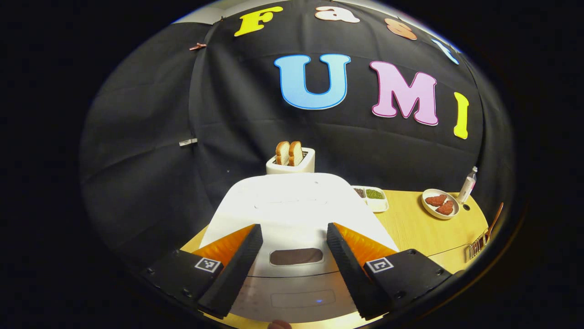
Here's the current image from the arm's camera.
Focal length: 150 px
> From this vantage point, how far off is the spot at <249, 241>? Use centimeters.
10.9 cm.
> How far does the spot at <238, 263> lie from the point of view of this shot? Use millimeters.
76 mm.
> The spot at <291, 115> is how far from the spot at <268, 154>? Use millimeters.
231 mm.
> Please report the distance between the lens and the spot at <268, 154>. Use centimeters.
67.2 cm.
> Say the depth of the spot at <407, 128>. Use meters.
0.441 m.
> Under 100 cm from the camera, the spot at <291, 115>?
Yep.
